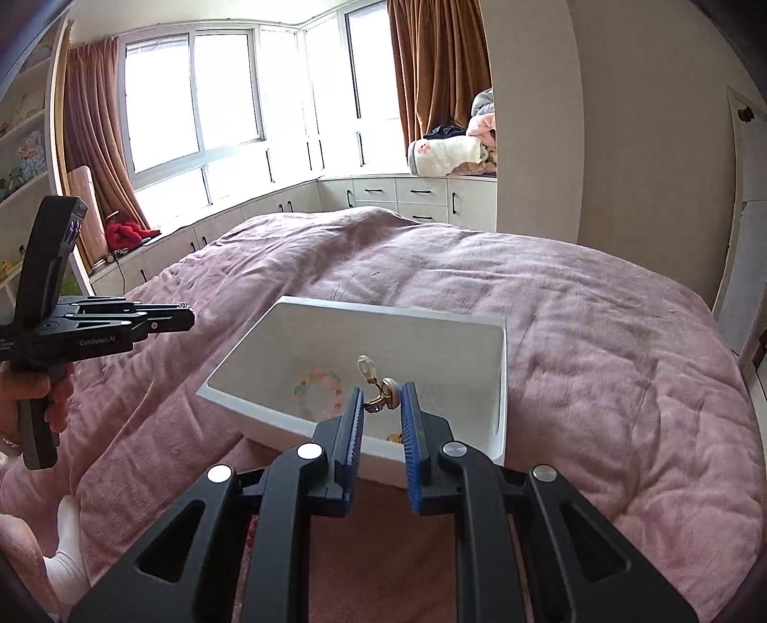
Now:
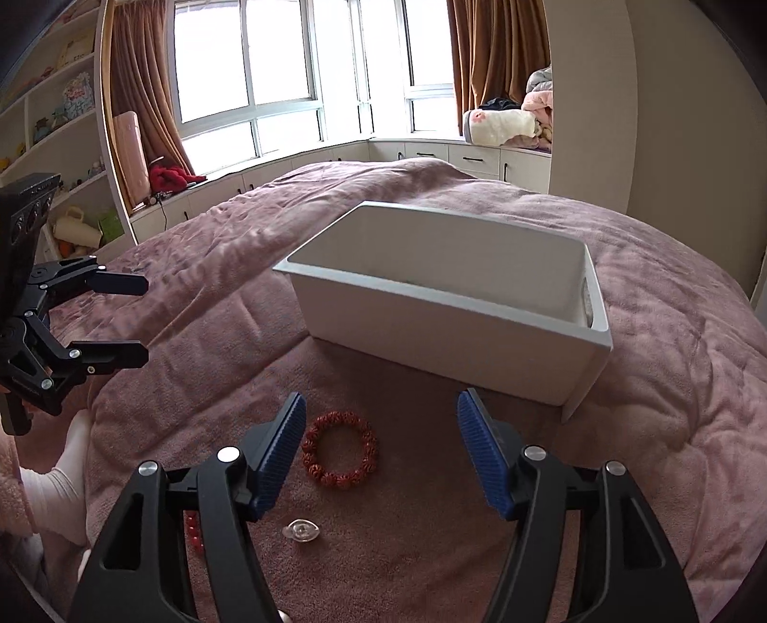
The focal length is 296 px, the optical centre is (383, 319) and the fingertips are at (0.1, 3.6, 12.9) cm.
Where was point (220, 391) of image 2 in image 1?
[177, 490]
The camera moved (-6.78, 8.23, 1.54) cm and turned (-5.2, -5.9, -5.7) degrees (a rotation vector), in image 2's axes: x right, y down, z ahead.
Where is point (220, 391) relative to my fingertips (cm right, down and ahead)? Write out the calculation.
In image 1: (177, 490)
Lens distortion: too large to triangulate
Estimated depth ≈ 27.8 cm
Right of the camera ≈ -17.6 cm
Down from the camera ≈ 7.8 cm
Offset = (right, down, depth) - fingertips = (-17.6, 7.8, 27.8) - (0.1, 3.6, 12.9) = (-17.7, 4.2, 14.9) cm
If I closed now, would that point be between the fingertips? no
